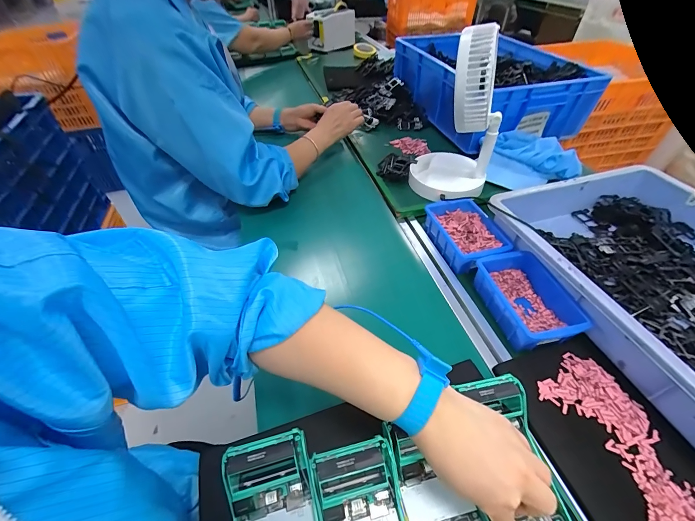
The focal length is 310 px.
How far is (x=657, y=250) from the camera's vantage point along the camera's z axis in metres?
0.506

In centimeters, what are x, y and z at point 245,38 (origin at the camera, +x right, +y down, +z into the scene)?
(-32.1, -69.9, 98.2)

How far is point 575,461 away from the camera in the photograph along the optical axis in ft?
1.113

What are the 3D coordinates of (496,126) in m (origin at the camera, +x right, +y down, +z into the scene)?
(0.262, -0.236, 0.548)

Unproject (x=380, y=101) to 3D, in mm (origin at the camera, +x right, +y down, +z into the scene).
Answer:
(91, -441, 866)

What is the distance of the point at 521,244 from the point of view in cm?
50.4

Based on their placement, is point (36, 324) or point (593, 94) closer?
point (36, 324)

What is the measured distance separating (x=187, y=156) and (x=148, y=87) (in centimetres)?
11.6

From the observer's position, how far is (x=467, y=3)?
6.032ft

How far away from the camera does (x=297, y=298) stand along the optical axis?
28.9 centimetres

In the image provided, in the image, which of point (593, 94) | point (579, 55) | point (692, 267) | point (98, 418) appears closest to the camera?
point (98, 418)

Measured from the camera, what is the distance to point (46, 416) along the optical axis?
0.568ft

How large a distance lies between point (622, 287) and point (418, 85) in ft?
2.194

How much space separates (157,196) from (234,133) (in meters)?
0.235

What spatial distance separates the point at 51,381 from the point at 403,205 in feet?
1.879

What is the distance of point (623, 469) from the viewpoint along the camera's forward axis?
1.078ft

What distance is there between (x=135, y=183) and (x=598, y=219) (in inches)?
36.02

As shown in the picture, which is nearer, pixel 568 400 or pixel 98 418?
pixel 98 418

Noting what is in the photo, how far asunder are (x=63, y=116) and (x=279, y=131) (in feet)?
3.861

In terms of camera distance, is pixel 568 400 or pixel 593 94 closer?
pixel 568 400

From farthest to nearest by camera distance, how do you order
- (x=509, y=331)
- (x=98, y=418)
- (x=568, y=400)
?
(x=509, y=331) > (x=568, y=400) > (x=98, y=418)

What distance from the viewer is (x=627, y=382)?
0.390 metres

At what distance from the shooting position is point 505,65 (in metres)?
0.752
